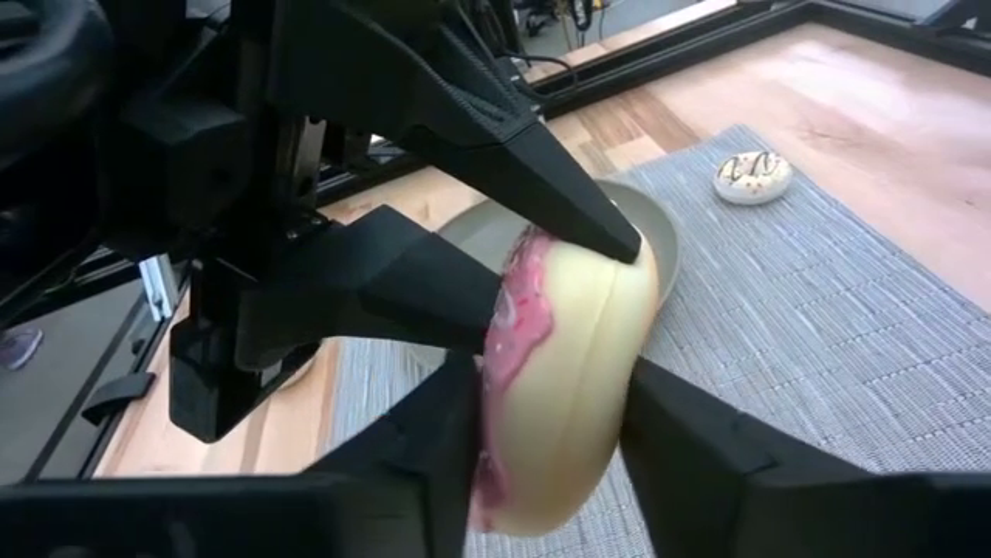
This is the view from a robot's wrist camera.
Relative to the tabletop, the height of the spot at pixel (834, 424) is 0.000 metres.
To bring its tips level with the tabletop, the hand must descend 0.151 metres.
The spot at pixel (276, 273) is 0.178 metres above the tabletop.
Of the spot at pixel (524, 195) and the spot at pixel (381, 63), the spot at pixel (524, 195) is lower.
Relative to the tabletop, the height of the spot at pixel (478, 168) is 0.192 metres.
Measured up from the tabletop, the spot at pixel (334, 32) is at 0.222 metres.
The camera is 0.236 metres above the tabletop.
